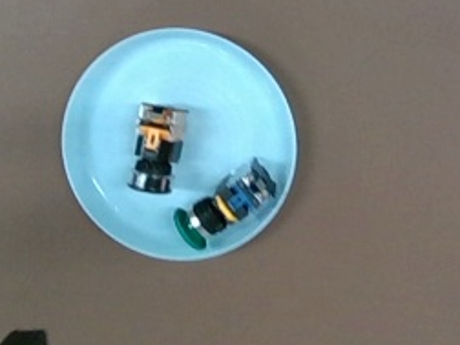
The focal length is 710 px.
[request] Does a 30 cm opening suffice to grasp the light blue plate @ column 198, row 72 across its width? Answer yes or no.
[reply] Yes
